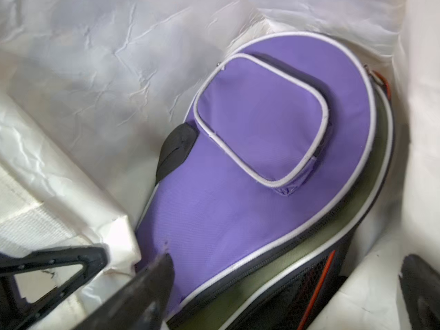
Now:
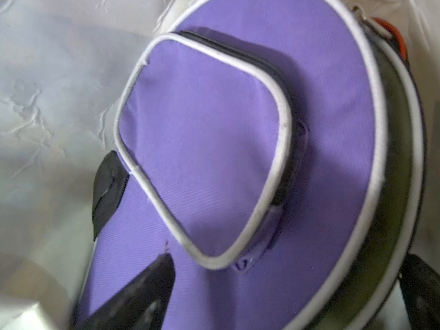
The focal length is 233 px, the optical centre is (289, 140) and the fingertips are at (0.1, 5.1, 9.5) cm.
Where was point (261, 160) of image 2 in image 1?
[307, 133]
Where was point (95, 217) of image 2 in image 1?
[161, 168]
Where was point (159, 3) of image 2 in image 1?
[236, 32]
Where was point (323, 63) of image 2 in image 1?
[345, 90]
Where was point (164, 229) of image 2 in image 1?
[230, 169]
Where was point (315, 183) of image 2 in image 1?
[334, 151]
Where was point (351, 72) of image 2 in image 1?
[360, 97]
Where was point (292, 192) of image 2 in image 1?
[322, 152]
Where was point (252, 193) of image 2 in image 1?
[302, 149]
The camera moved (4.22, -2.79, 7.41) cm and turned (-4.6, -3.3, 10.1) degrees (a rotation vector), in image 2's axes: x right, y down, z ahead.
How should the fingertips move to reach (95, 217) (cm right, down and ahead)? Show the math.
In image 1: (161, 168)
Lens distortion: small
Corrected for the turn = (161, 168) rotated by (4.6, 3.3, -10.1) degrees = (184, 169)
Shift in x = 184 − 95 = 89 px
Pixels from centre = 184 − 289 = -105 px
Depth = (focal length × move right − pixels from centre × move ahead) ÷ shift = (233 × 4.22 − (-105) × 7.41) ÷ 89 = (983.26 − (-778.05)) ÷ 89 = 1761.31 ÷ 89 = 19.8 cm
Right of the camera ≈ -16.5 cm
Down from the camera ≈ 6.2 cm
From the fingertips = (right, down, depth) − fingertips = (-16.5, 6.2, 19.8) − (0.1, 5.1, 9.5) = (-16.6, 1.1, 10.3) cm
Would closing now pinch that exact spot? no
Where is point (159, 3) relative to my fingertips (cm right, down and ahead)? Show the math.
In image 1: (236, 32)
Lens distortion: small
Corrected for the turn = (236, 32) rotated by (4.6, 3.3, -10.1) degrees = (228, 20)
Shift in x = 228 − 159 = 69 px
Pixels from centre = 228 − 289 = -61 px
Depth = (focal length × move right − pixels from centre × move ahead) ÷ shift = (233 × 4.22 − (-61) × 7.41) ÷ 69 = (983.26 − (-452.01)) ÷ 69 = 1435.27 ÷ 69 = 20.8 cm
Right of the camera ≈ -11.5 cm
Down from the camera ≈ -11.4 cm
From the fingertips = (right, down, depth) − fingertips = (-11.5, -11.4, 20.8) − (0.1, 5.1, 9.5) = (-11.6, -16.5, 11.3) cm
Would closing now pinch that exact spot? no
